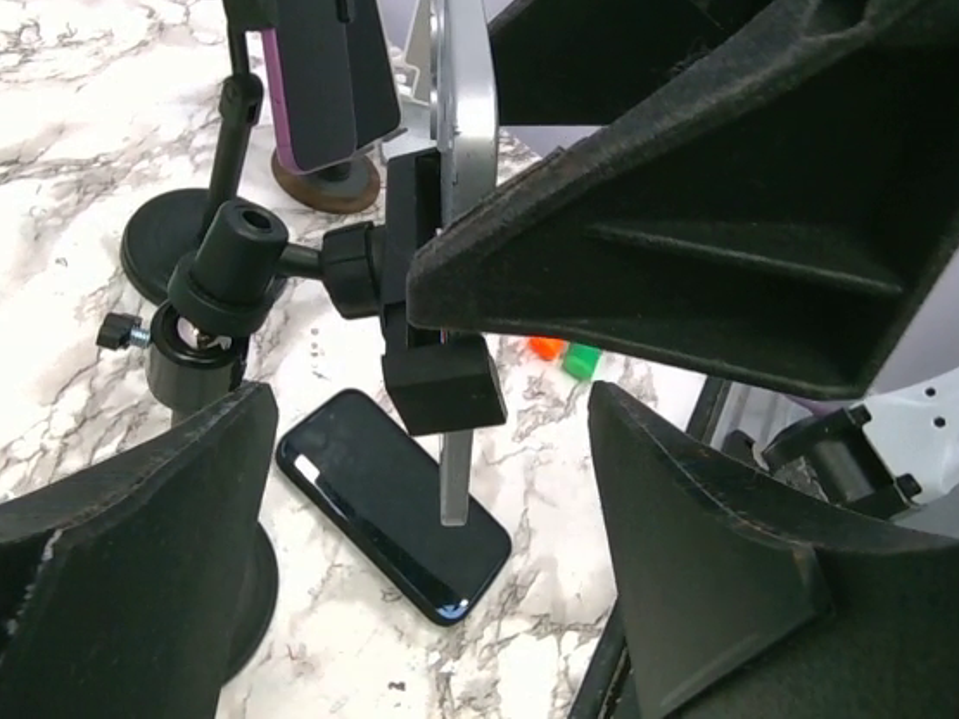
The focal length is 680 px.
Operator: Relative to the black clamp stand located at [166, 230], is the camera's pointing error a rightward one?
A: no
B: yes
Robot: B
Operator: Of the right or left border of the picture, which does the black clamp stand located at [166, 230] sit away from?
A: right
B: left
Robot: A
